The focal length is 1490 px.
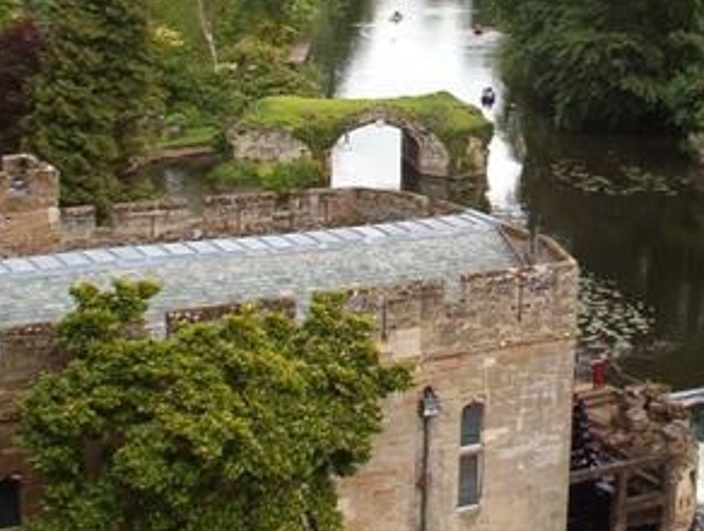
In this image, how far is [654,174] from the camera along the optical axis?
62141 millimetres

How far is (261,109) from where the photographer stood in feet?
200

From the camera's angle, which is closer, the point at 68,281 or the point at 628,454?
the point at 68,281

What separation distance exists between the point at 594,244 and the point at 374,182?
13097mm

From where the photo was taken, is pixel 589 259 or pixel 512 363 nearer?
pixel 512 363

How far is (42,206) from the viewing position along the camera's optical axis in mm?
27212

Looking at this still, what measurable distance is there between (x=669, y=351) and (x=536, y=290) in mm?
17574

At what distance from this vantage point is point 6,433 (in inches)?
801

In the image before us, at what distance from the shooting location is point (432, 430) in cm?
2331

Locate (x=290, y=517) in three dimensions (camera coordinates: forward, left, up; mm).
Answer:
(19477, 759, -3195)

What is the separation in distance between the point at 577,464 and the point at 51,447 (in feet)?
41.4

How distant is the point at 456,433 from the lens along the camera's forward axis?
23.7 metres

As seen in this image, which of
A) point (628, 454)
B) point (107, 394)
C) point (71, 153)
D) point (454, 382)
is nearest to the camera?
point (107, 394)

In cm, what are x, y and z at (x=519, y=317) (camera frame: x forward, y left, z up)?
(2345, -264, -82)

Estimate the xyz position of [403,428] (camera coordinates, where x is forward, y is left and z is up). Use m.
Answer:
(23.14, -0.81, -2.49)

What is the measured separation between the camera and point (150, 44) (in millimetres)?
51354

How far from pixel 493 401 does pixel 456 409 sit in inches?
25.7

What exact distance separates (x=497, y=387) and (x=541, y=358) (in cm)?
88

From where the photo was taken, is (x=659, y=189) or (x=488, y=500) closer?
(x=488, y=500)

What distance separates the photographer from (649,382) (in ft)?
114

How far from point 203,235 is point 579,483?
8.98 meters

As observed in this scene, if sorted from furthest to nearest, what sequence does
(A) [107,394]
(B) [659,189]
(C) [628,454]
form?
(B) [659,189] > (C) [628,454] > (A) [107,394]

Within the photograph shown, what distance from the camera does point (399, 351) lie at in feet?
73.4
